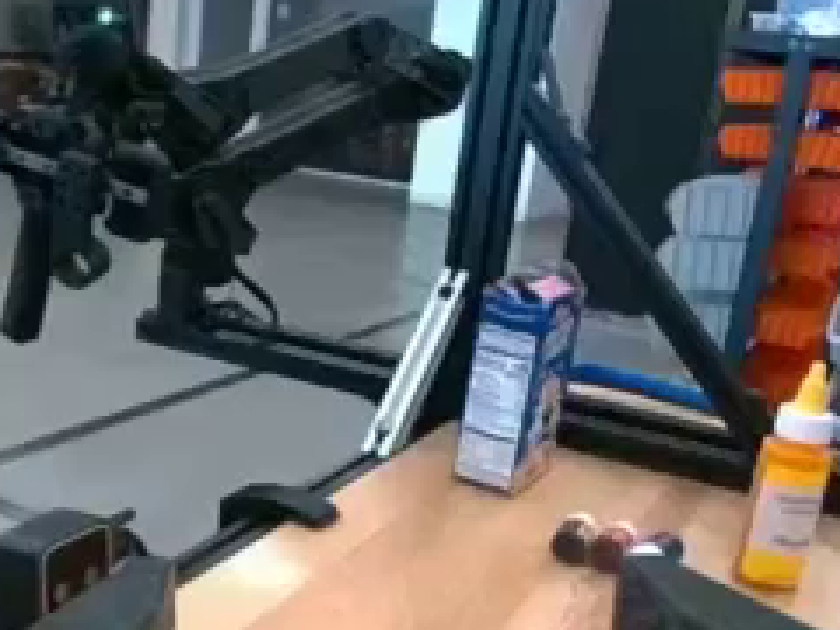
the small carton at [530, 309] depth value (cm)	65.1
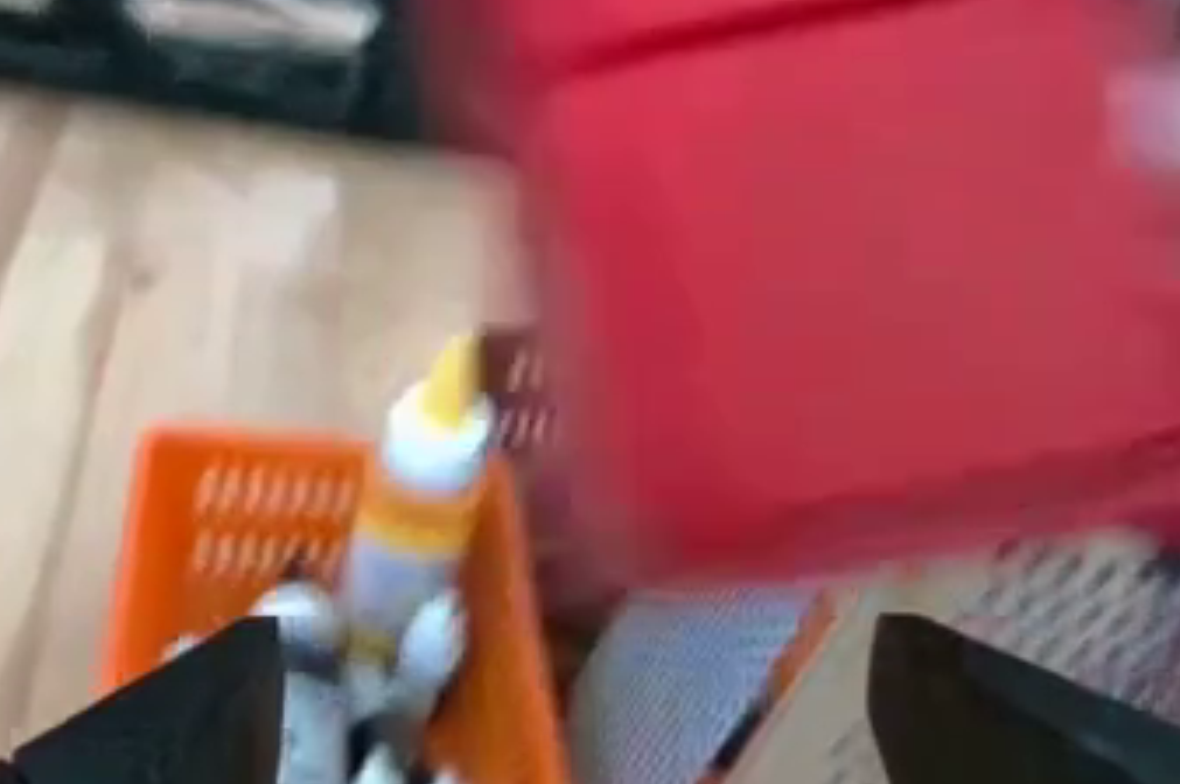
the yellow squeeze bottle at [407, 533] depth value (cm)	31.5
